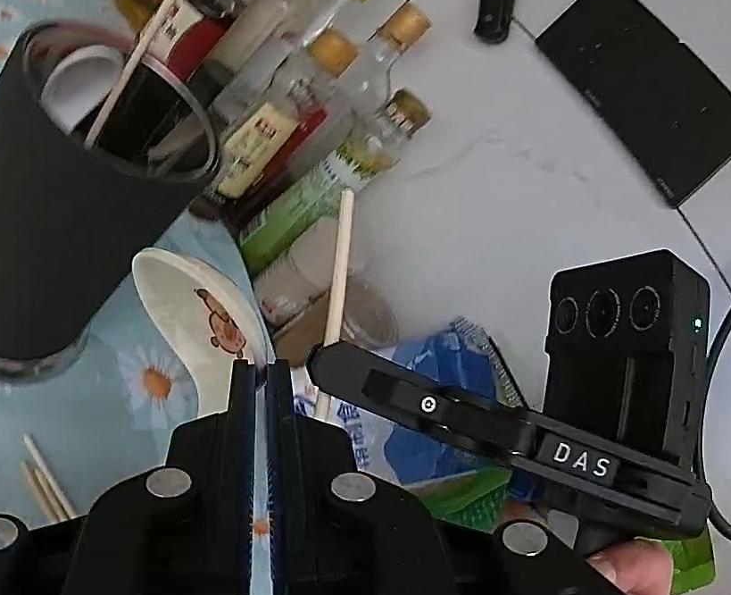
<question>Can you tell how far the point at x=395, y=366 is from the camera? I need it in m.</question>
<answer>approx. 0.184 m</answer>
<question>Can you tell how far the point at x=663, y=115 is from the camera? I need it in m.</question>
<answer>approx. 0.335 m</answer>
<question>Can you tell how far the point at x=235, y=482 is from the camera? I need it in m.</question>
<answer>approx. 0.082 m</answer>
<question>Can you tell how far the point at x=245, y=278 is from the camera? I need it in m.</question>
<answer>approx. 0.461 m</answer>
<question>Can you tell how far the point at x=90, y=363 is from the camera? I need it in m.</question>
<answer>approx. 0.305 m</answer>
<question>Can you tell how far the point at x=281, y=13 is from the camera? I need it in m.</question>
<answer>approx. 0.488 m</answer>
